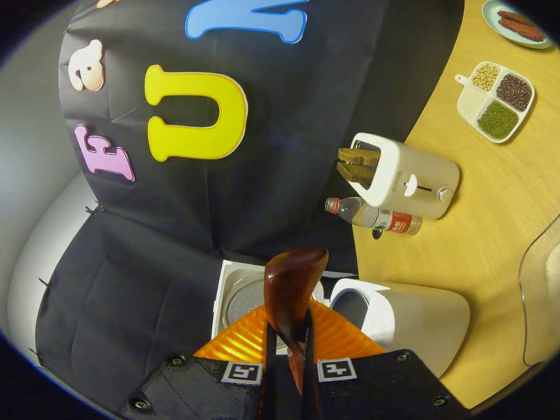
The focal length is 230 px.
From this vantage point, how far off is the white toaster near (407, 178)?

32.4 cm

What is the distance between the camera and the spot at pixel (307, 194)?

72.2 cm

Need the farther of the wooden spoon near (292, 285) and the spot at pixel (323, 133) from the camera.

the spot at pixel (323, 133)

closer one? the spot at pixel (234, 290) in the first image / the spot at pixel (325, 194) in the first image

the spot at pixel (234, 290) in the first image

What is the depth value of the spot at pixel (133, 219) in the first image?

104.4 cm

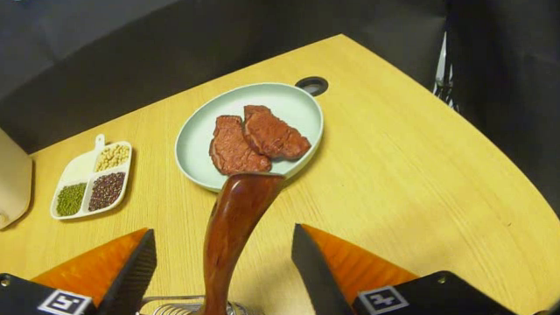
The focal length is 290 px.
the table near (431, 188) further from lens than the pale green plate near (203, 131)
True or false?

false

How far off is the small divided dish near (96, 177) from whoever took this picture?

39.1 cm

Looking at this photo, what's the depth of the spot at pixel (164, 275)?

27.1 cm

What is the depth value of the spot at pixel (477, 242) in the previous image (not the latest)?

26.4 cm

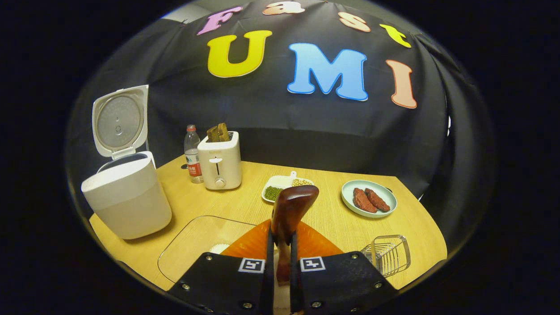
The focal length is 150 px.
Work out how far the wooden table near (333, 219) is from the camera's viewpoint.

34.0 cm

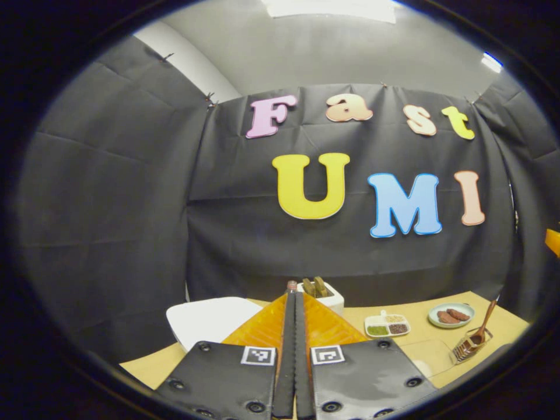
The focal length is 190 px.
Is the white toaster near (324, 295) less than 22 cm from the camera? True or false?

false

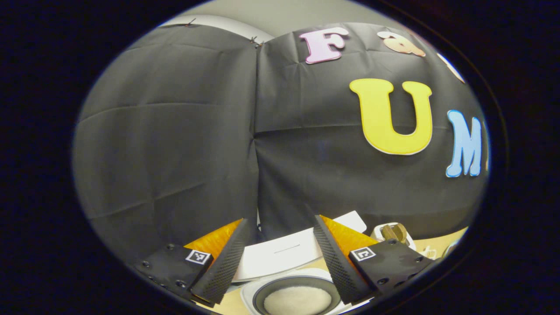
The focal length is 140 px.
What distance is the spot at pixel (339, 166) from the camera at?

51.1 cm

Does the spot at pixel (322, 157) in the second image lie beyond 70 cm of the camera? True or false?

false

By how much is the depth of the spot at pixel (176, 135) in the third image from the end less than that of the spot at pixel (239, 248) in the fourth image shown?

19.1 cm

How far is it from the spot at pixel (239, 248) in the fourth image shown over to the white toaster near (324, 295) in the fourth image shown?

47.6 cm

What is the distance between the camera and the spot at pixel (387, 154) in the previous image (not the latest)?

74.5 cm

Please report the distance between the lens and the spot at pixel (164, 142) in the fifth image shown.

37.9 cm

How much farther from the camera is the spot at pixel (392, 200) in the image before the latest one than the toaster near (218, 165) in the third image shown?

31.3 cm

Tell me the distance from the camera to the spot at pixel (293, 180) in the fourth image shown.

82.2 cm

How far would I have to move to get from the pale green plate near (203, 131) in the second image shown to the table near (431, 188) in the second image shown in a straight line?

32.4 cm

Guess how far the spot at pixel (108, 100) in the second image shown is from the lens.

51.7 cm

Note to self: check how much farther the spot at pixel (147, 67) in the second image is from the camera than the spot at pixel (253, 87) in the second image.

8.3 cm

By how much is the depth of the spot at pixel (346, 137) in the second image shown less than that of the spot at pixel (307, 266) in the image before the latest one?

42.1 cm

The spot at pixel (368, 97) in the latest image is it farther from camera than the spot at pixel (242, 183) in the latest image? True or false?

false

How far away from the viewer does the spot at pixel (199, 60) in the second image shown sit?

52.7 cm

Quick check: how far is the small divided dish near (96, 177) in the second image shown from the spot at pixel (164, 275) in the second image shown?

23.8 cm

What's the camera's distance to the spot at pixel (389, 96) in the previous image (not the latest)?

76.8 cm

